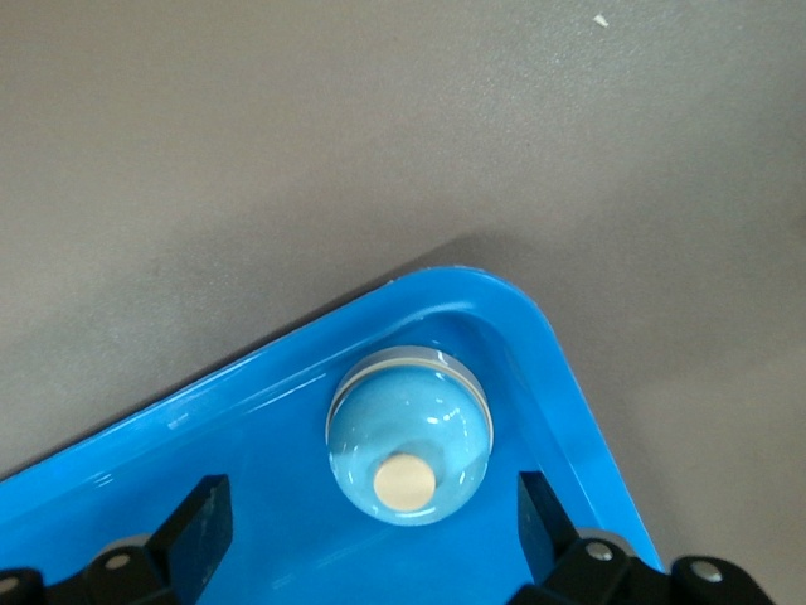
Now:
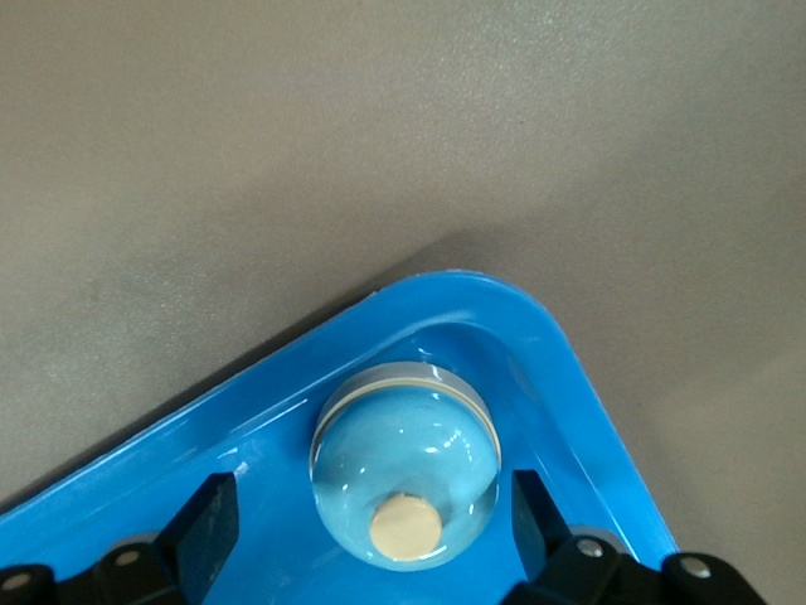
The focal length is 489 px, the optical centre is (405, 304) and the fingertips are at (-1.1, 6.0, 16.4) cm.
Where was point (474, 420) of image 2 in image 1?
[471, 400]
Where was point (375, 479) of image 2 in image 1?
[382, 440]
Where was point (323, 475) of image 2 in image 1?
[337, 437]
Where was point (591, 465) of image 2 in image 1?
[569, 445]
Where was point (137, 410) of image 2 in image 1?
[182, 372]
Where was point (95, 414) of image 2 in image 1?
[146, 372]
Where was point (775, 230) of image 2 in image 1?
[751, 251]
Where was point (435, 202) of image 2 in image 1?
[449, 209]
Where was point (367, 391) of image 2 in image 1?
[380, 367]
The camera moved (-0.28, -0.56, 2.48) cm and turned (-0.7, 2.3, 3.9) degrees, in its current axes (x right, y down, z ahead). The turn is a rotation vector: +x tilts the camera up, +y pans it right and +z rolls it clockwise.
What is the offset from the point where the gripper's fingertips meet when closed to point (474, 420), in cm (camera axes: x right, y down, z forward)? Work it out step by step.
In image 1: (471, 400)
Lens distortion: small
With the camera's turn undone = (471, 400) rotated by (0.7, -2.3, -3.9) degrees = (457, 389)
Disparity in y = 389 - 420 = -31 px
Pixels from centre = 389 - 304 = 85 px
Depth = (focal length · move down - pixels from centre · move ahead) / disparity = (489 · (-0.56) - 85 · 2.48) / (-31) = (-273.84 - 210.8) / (-31) = -484.64 / (-31) = 15.6 cm
Right of the camera = (x - centre x) · depth / focal length = (474 - 405) · 15.6 / 489 = 2.2 cm
Down from the camera = (y - centre y) · depth / focal length = (420 - 304) · 15.6 / 489 = 3.7 cm
Offset = (right, down, depth) - fingertips = (2.2, 3.7, 15.6) - (-1.1, 6.0, 16.4) = (3.3, -2.3, -0.8) cm
Is that point where the fingertips would close? no
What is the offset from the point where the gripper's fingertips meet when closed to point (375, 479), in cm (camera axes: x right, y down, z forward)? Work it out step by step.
In image 1: (382, 440)
Lens distortion: small
With the camera's turn undone = (382, 440) rotated by (0.7, -2.3, -3.9) degrees = (372, 436)
Disparity in y = 436 - 479 = -43 px
Pixels from centre = 436 - 304 = 132 px
Depth = (focal length · move down - pixels from centre · move ahead) / disparity = (489 · (-0.56) - 132 · 2.48) / (-43) = (-273.84 - 327.36) / (-43) = -601.2 / (-43) = 14.0 cm
Right of the camera = (x - centre x) · depth / focal length = (375 - 405) · 14.0 / 489 = -0.9 cm
Down from the camera = (y - centre y) · depth / focal length = (479 - 304) · 14.0 / 489 = 5.0 cm
Offset = (right, down, depth) - fingertips = (-0.9, 5.0, 14.0) - (-1.1, 6.0, 16.4) = (0.2, -1.0, -2.4) cm
Is that point where the fingertips would close? maybe
